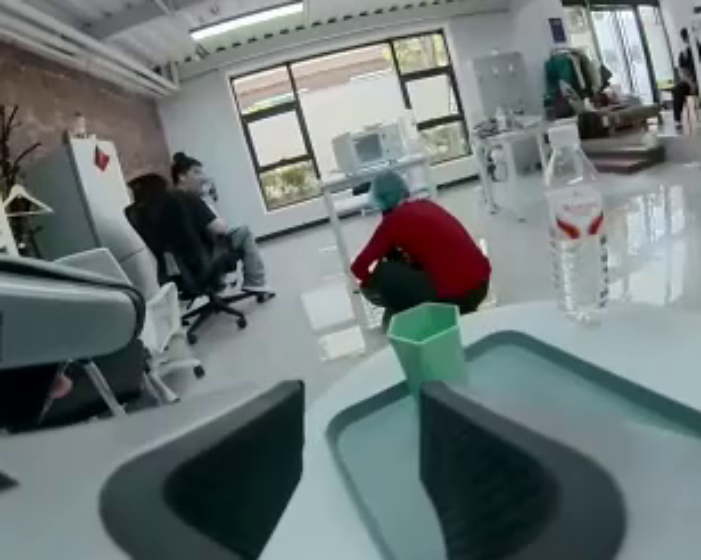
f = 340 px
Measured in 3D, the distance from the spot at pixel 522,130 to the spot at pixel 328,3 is 9 ft.
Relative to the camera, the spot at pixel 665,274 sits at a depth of 5 ft.
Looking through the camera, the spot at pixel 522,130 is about 8 ft away.
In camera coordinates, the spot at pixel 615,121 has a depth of 12 ft.
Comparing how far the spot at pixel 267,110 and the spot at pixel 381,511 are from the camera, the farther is the spot at pixel 267,110.
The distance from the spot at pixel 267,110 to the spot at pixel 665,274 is 15 ft.
